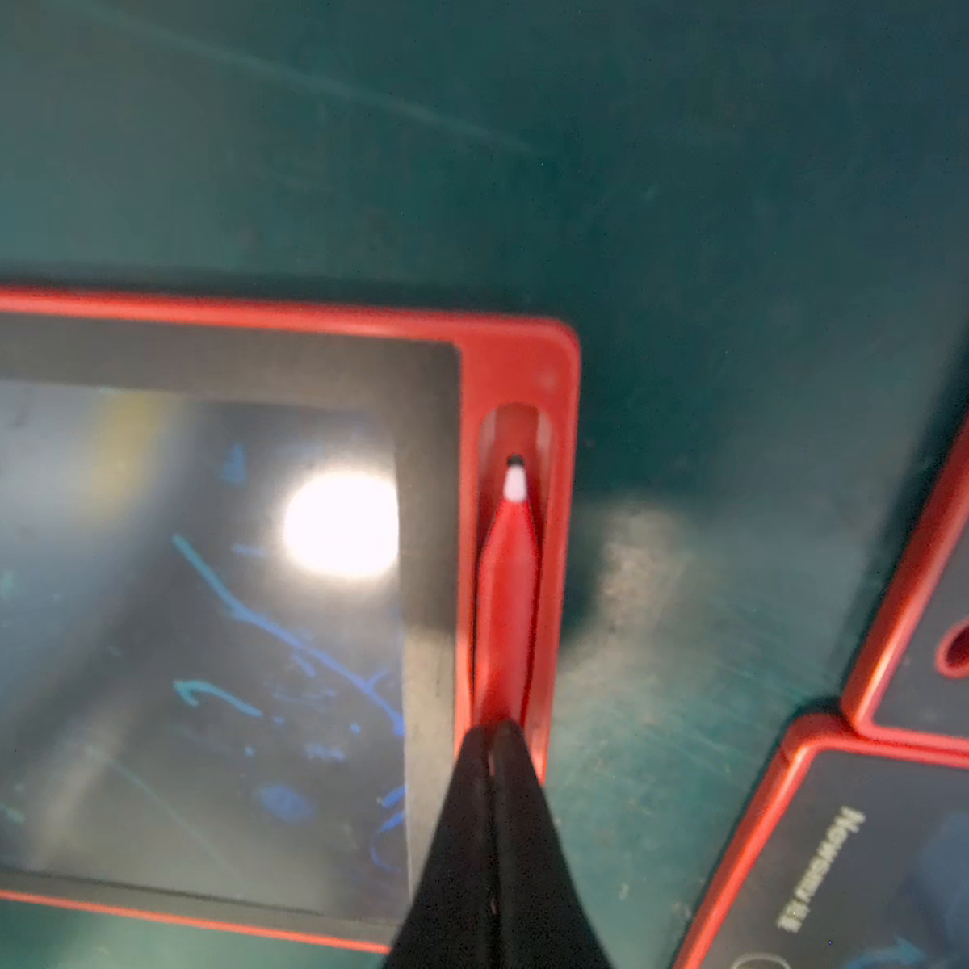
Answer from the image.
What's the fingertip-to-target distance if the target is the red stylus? Roughly 4.0 cm
